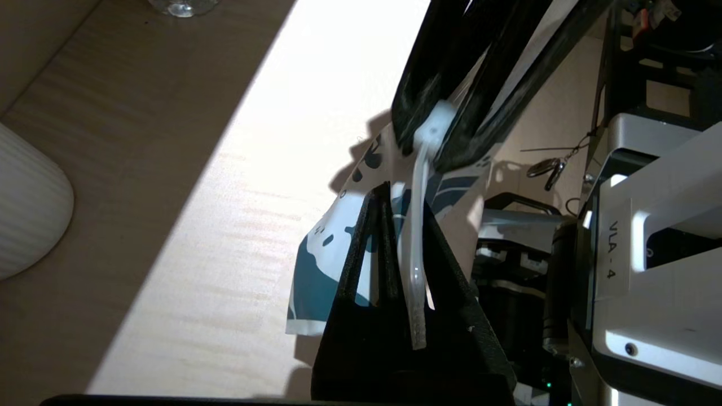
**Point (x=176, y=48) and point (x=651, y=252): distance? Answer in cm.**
That's roughly 50.6 cm.

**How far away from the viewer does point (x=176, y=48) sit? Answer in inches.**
Looks like 11.7 in.

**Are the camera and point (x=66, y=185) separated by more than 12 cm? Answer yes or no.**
Yes

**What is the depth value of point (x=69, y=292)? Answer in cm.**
About 22.2 cm from the camera.

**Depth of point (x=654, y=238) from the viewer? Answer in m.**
The depth is 0.394 m.

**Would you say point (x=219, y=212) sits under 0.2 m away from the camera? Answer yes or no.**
No

